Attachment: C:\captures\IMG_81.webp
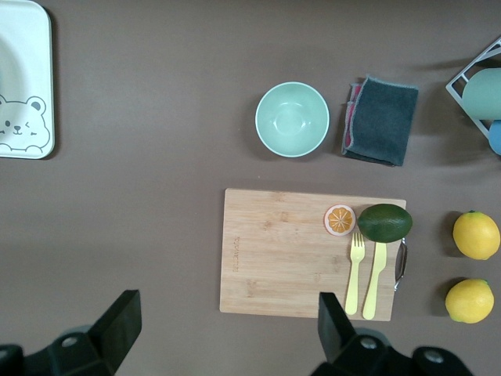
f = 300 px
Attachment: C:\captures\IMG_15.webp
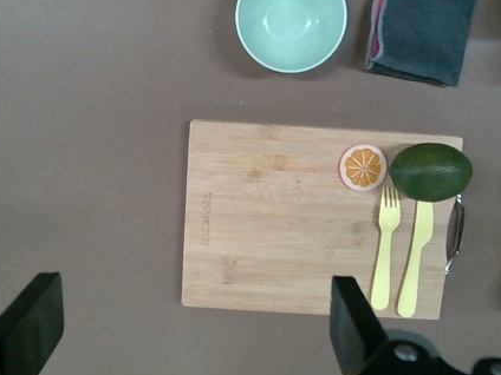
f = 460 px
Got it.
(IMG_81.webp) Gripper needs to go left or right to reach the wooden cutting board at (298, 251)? Easy: right.
